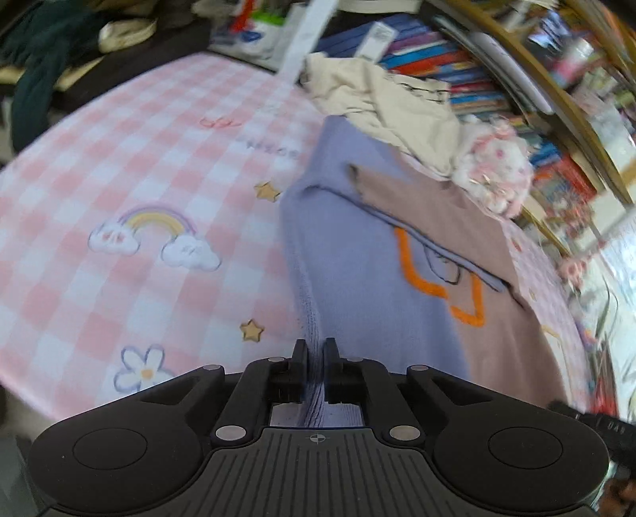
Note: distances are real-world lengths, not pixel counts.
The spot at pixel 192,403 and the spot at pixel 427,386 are 6.7 centimetres apart.
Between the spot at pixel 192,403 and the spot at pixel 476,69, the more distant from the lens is the spot at pixel 476,69.
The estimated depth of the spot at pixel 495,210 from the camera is 53.8 centimetres.
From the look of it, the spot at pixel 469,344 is 27.3 centimetres from the camera.
